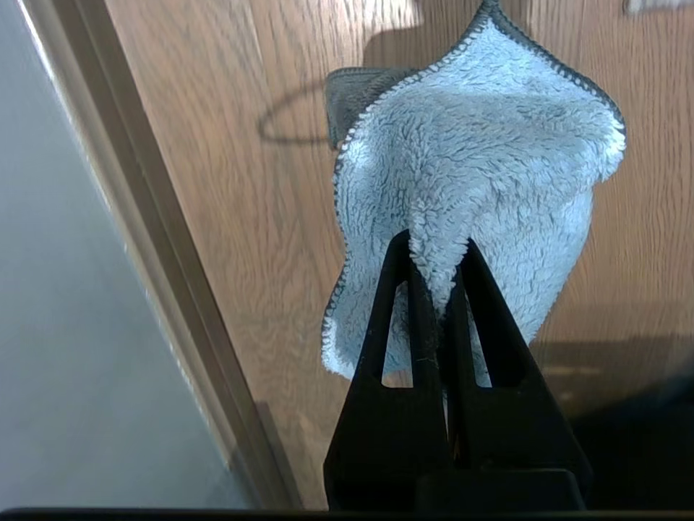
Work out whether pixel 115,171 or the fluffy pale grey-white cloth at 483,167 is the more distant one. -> pixel 115,171
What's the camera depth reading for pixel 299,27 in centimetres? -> approx. 37.9 centimetres
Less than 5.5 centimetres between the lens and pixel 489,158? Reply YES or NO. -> NO
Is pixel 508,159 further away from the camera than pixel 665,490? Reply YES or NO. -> NO
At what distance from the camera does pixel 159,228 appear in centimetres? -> approx. 44.7 centimetres
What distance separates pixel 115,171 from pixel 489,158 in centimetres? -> approx. 36.5 centimetres
